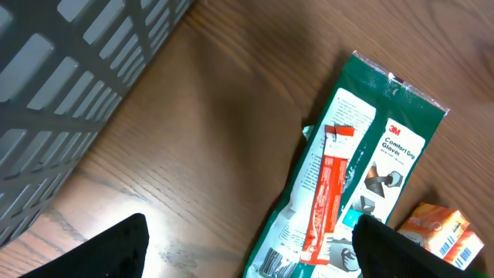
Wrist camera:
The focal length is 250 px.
The distance between the lens and the orange box near [436, 224] is 11.5in.
In the photo, the orange box near [436, 224] is found to the right of the gripper.
The Euclidean distance from the gripper fingertips to the package near [376, 104] is 9.5in.
